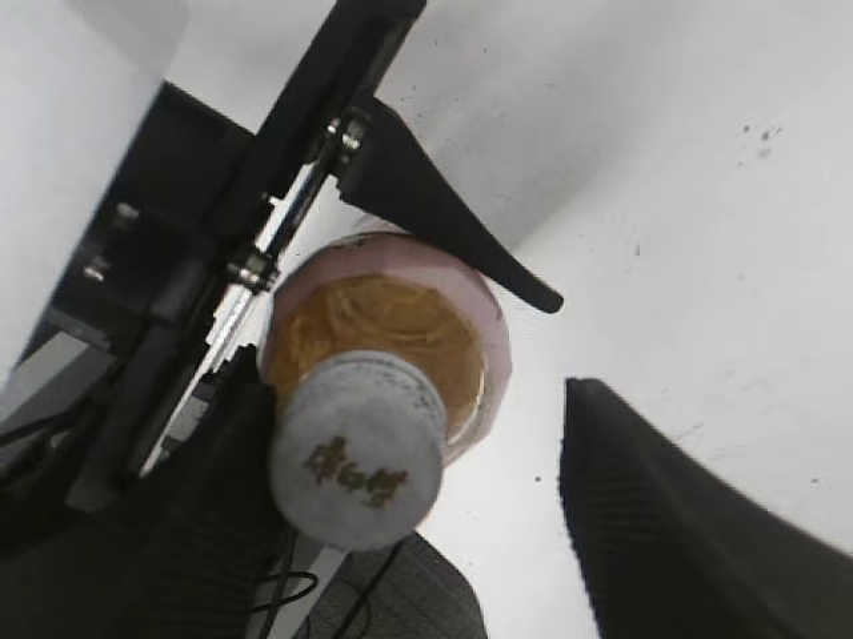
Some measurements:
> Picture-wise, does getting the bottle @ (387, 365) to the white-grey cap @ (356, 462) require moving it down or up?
down
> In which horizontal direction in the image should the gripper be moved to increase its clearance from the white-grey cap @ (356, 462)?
right
